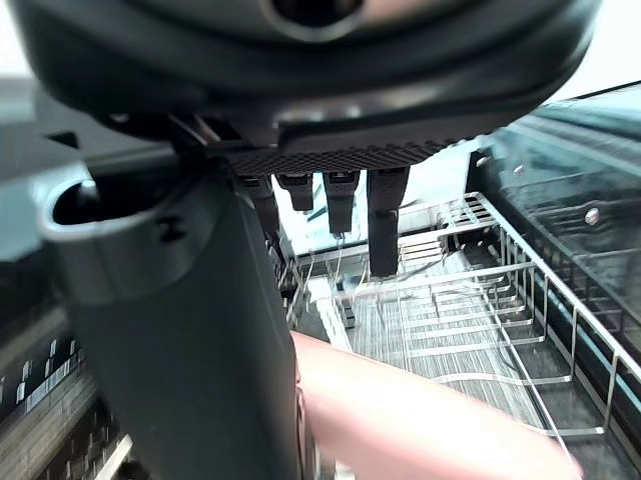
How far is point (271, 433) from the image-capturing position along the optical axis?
0.07m

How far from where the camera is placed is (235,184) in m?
0.06

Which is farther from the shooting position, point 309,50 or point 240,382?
point 240,382

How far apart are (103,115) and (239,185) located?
0.080ft

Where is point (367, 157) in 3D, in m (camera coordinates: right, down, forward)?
(0.010, -0.021, 0.074)

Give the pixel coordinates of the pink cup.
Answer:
(421, 410)

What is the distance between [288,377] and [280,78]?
71mm

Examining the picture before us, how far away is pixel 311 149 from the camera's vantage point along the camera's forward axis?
0.197 feet

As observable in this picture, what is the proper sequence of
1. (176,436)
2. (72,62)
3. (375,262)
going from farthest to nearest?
(375,262), (176,436), (72,62)

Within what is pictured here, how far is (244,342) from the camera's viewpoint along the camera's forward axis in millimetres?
62

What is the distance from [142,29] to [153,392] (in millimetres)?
60

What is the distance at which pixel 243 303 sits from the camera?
61 millimetres

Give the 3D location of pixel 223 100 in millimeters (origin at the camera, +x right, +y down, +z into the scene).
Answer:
(-15, -22, 45)

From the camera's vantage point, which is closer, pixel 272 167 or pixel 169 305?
pixel 169 305

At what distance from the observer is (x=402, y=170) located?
109mm

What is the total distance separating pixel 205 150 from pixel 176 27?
21 mm

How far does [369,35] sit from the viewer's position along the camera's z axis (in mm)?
40

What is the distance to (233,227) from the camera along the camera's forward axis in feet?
0.19
